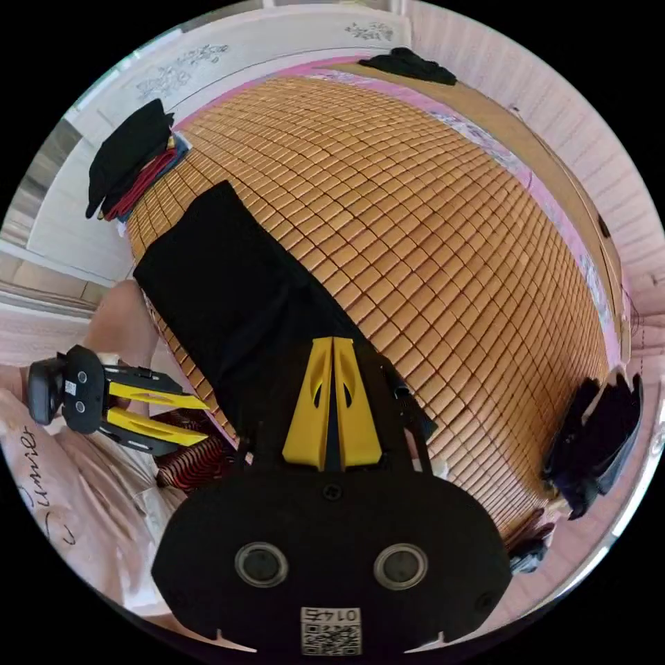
Seen from the camera, of the surface at [439, 447] and the surface at [306, 440] the further one is the surface at [439, 447].
The distance from the camera to the surface at [454, 263] is 268mm.
The distance from the camera to the surface at [362, 186] is 279mm.
Between the surface at [362, 186] and the surface at [294, 219], the distance is 138mm.
The camera sees the surface at [294, 219] at a depth of 271mm.
